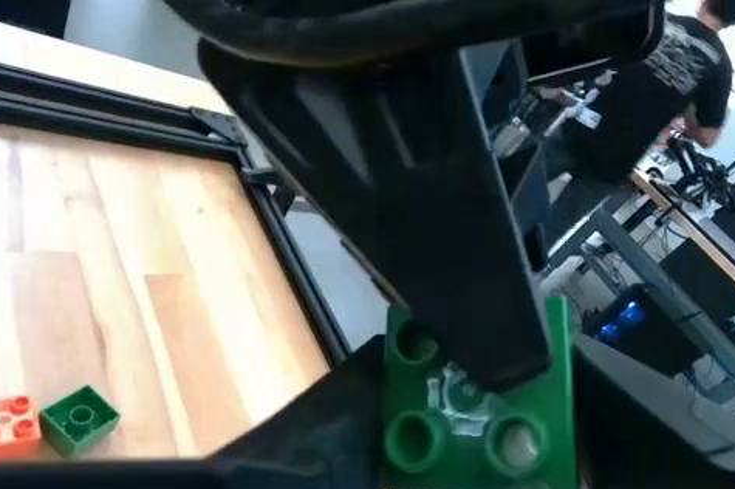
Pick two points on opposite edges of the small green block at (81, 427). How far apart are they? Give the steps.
True size ≈ 3.5 cm
Opposite edges: (64, 398), (92, 445)
Size in the image = √((92 − 64)² + (445 − 398)²) = 55 px
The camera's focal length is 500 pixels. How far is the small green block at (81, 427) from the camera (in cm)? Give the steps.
Distance = focal length × true size / size in the image = 500 × 3.5 / 55 = 31.8 cm
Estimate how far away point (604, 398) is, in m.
0.08
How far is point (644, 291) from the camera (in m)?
2.76
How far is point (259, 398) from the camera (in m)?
0.43
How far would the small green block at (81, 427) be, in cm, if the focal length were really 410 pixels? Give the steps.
Distance = focal length × true size / size in the image = 410 × 3.5 / 55 = 26.1 cm
